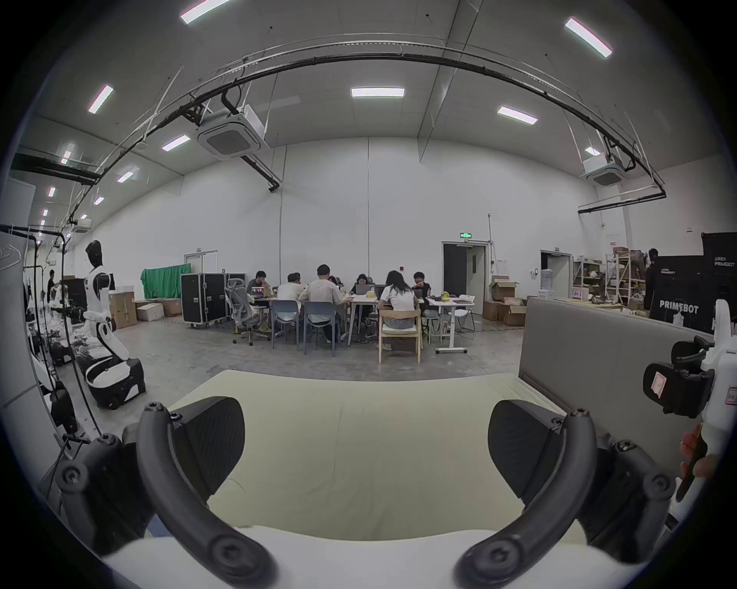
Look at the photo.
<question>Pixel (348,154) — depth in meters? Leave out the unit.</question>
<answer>5.64</answer>
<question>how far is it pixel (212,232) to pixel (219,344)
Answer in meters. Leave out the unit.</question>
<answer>4.78</answer>
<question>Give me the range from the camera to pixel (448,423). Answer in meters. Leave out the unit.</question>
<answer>0.81</answer>
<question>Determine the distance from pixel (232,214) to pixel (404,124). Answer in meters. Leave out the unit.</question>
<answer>5.93</answer>
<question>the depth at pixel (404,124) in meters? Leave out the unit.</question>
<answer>4.87</answer>
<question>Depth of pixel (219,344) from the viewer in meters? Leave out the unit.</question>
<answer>3.27</answer>
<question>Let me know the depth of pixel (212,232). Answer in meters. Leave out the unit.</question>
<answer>5.92</answer>
